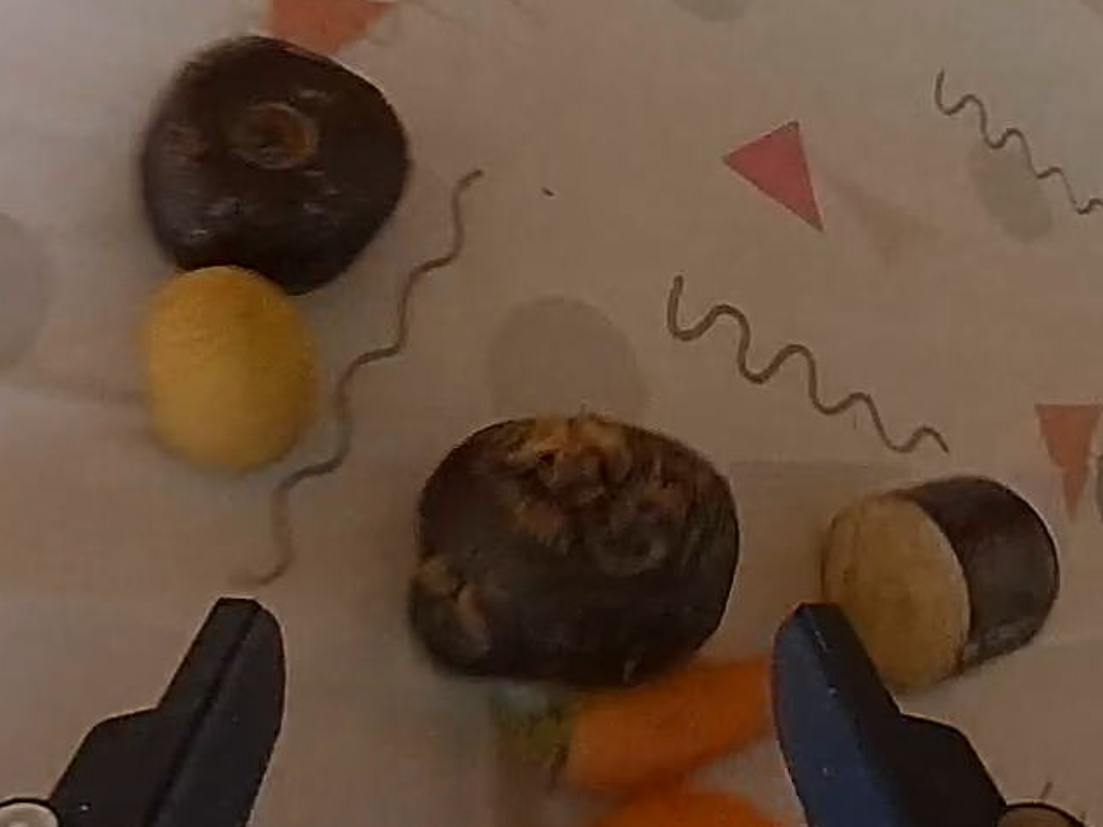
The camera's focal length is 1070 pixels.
Prompt: Of the dark round root or the yellow fruit located at 230,365, which one would someone be wrong to call the one on the right in this photo?
Response: the yellow fruit

Prompt: Seen from the camera, does reaching the dark round root from its left put the hand between the yellow fruit located at 230,365 and the dark round root?
Response: yes

